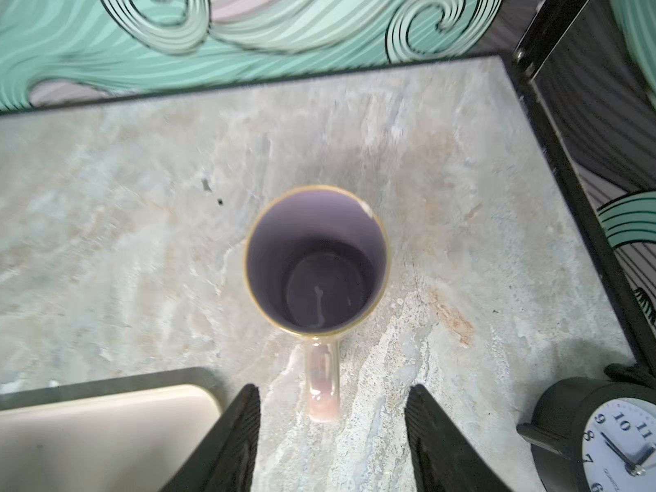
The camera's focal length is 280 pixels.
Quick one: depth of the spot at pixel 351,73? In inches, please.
14.5 in

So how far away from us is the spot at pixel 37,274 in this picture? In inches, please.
11.3 in

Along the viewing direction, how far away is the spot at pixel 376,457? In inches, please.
8.8 in

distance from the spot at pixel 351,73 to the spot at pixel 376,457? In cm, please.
40.1 cm

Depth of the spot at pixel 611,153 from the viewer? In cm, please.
31.3 cm

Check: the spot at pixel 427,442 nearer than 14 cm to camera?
yes

